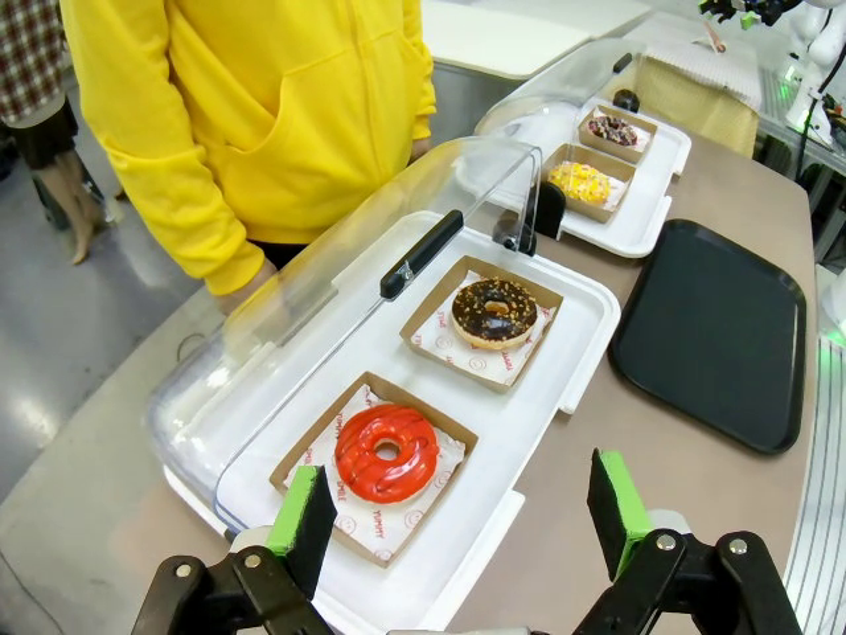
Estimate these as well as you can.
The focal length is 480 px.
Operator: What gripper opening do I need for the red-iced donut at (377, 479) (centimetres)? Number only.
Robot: 8.9
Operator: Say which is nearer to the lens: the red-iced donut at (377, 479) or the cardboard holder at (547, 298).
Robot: red-iced donut
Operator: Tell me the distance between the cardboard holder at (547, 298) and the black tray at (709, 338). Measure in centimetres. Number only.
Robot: 22.1
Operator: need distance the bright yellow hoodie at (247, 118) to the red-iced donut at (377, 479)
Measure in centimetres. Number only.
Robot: 39.9
